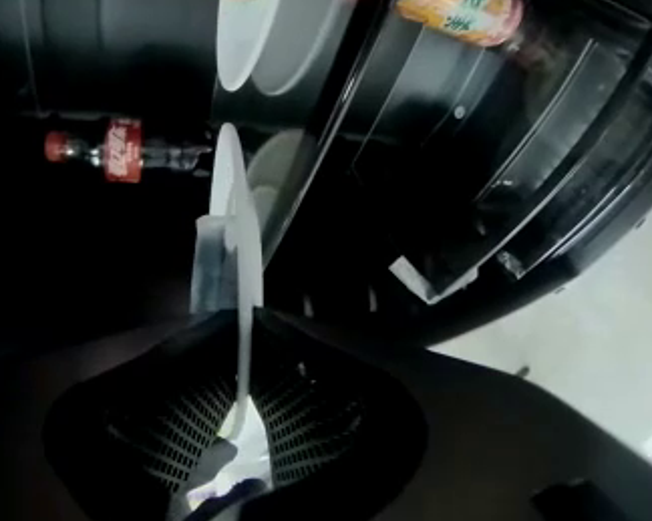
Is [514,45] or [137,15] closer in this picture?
[137,15]

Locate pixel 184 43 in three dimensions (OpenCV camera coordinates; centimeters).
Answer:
(-12.3, -19.3, 20.5)

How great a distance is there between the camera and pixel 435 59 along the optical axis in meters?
0.36

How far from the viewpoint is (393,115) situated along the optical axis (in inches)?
16.33

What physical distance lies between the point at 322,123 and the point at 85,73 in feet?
0.93

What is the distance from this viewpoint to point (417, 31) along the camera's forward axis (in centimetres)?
28.3

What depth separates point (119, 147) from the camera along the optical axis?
19.7 centimetres

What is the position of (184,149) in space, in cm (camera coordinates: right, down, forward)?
(-12.1, -9.2, 23.1)

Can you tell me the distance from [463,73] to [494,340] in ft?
1.88

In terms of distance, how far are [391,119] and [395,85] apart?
69 millimetres

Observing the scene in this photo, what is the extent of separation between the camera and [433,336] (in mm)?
318

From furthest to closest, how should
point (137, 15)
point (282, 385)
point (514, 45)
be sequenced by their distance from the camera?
point (514, 45) > point (137, 15) > point (282, 385)

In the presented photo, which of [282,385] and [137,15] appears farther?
[137,15]

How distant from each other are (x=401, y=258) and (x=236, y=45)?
25.8cm

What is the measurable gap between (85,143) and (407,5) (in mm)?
277

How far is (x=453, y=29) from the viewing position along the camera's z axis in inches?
7.01

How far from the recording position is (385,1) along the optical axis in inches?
2.15

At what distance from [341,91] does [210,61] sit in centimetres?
23.2

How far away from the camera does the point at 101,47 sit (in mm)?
181

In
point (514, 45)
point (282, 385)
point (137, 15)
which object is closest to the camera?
point (282, 385)

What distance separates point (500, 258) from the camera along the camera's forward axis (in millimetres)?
427

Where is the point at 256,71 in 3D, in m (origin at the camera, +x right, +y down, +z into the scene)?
(-0.027, -0.079, 0.110)
